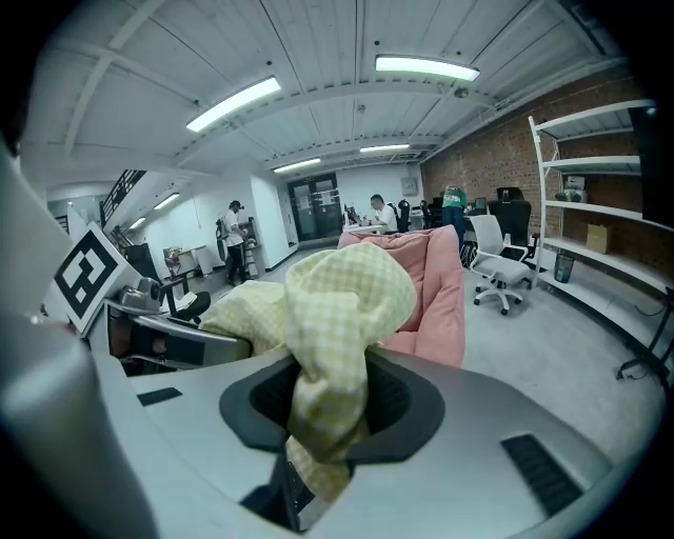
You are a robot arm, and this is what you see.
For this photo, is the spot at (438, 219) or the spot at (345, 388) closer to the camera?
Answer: spot at (345, 388)
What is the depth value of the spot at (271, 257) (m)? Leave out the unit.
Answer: 3.77
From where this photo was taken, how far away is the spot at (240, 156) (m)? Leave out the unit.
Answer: 2.92
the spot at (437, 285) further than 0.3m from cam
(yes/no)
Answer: yes
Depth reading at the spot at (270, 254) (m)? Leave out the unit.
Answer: 3.73
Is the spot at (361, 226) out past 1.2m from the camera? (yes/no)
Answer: yes
